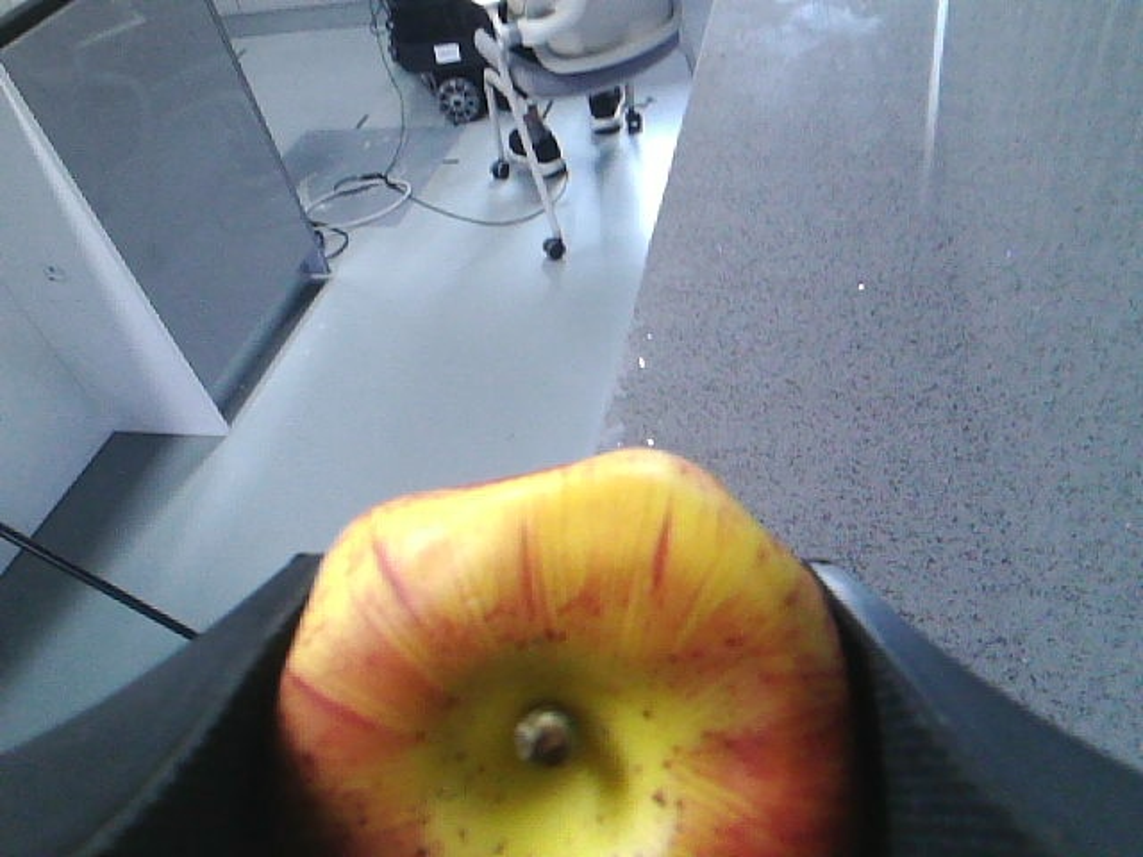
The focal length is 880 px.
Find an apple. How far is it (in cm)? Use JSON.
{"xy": [574, 659], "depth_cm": 9.1}
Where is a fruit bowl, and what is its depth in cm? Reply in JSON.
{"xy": [161, 768], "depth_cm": 7.1}
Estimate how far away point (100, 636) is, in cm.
170.9
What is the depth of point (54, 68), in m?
1.602
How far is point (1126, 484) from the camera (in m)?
0.534
